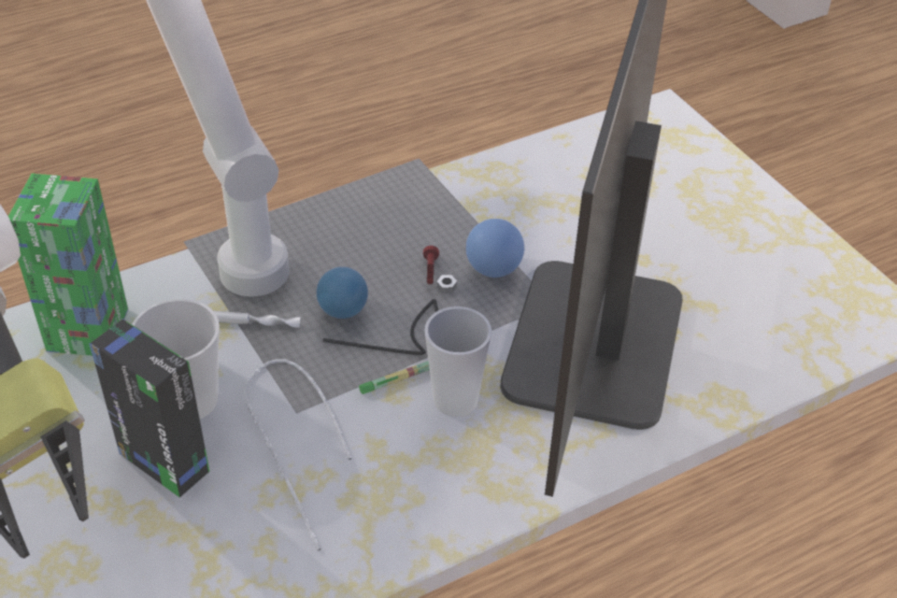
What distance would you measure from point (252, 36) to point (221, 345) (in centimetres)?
183.5

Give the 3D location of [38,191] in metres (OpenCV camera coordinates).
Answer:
(-0.405, -0.107, 1.212)

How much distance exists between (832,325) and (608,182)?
50.7cm

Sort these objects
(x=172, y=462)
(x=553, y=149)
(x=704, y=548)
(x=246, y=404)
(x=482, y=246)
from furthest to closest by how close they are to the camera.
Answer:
(x=704, y=548) → (x=553, y=149) → (x=482, y=246) → (x=246, y=404) → (x=172, y=462)

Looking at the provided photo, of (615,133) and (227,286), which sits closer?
(615,133)

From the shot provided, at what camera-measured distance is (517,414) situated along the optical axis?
1.264 m

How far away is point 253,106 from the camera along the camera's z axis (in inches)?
110.35

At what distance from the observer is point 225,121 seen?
121.7 centimetres

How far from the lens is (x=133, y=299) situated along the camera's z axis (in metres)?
1.371

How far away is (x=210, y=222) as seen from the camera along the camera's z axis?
2.517 metres

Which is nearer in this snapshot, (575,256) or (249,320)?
(575,256)

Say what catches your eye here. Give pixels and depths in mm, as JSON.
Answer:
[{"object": "ball", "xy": [342, 292], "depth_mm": 1316}, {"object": "nut", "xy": [447, 280], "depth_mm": 1395}]

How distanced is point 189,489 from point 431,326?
0.927ft

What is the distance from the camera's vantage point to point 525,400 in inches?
49.80

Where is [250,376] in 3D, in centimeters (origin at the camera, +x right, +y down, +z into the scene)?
(-20.7, 8.1, 128.8)

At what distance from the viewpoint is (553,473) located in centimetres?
105.6

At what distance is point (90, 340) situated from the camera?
4.237ft

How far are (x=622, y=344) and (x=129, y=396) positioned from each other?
1.714 ft
